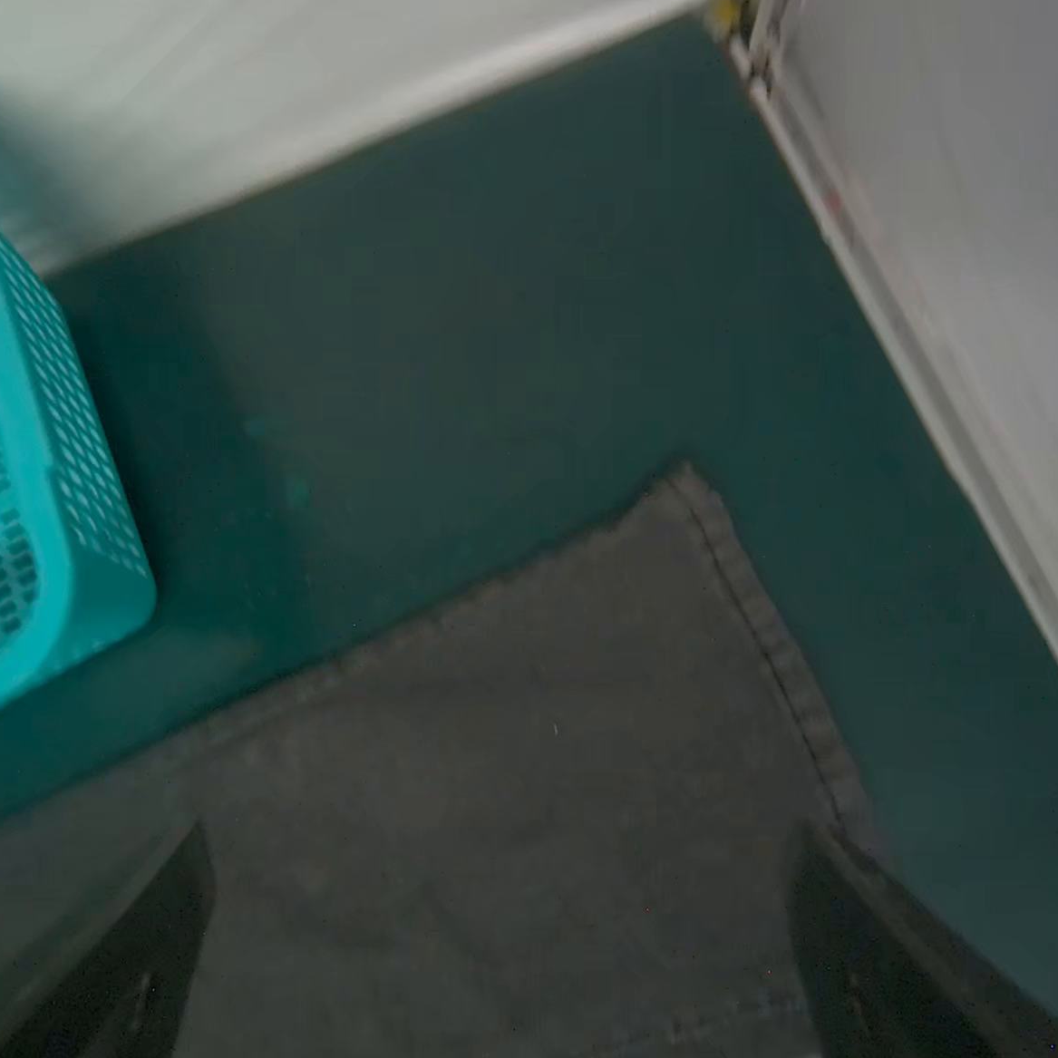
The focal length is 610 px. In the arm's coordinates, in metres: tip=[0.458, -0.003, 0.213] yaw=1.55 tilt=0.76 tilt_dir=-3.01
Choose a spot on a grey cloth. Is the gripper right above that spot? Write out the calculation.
Grey cloth: pixel (500, 810)
Going straight down, the gripper lands at: (533, 771)
Gap right in the picture: about -0.015 m
Gap up in the picture: about -0.015 m
Picture right, in the arm's axes = (cos(yaw), sin(yaw)) = (cos(1.55), sin(1.55)) = (0.021, 1.000)
Picture up, in the arm's axes = (-sin(yaw), cos(yaw)) = (-1.000, 0.021)
Move = gap right * picture right + gap up * picture up = -0.015 * (0.021, 1.000) + (-0.015) * (-1.000, 0.021) = (0.015, -0.015) m
New position = tip + move = (0.458, -0.003) + (0.015, -0.015) = (0.473, -0.018) m
Length of the move = sqrt(0.015^2 + (-0.015)^2) = 0.021 m
Lined up (within 0.02 m)? 0.021 >= 0.02, so no
